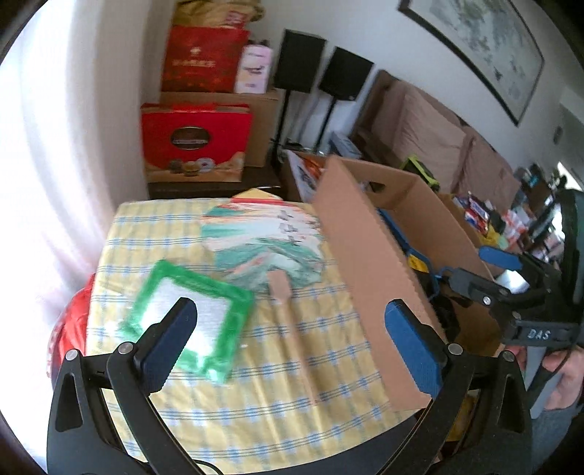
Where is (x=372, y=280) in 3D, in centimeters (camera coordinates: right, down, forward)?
(10.6, 5.7, 27.4)

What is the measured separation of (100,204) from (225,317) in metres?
0.284

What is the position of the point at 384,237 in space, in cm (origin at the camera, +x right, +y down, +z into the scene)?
(11.2, 0.2, 25.4)

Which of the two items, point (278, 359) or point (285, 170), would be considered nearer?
point (278, 359)

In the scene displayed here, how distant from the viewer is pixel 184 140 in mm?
526

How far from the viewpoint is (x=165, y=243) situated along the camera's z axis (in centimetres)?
29.3

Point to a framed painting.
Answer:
(478, 48)

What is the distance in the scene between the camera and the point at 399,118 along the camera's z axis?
86.6 centimetres

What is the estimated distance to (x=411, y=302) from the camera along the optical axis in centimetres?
21.0

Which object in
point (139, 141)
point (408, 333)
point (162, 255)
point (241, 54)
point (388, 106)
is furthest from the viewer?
point (388, 106)

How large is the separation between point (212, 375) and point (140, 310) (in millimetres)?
113

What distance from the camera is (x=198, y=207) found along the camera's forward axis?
35.0cm

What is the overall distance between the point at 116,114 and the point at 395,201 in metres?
0.618

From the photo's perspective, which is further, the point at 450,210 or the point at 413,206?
the point at 450,210

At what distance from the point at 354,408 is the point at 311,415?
56 millimetres

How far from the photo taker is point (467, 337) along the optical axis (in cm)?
30.3

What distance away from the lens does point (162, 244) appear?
0.290m

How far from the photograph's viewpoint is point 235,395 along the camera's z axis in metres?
0.193
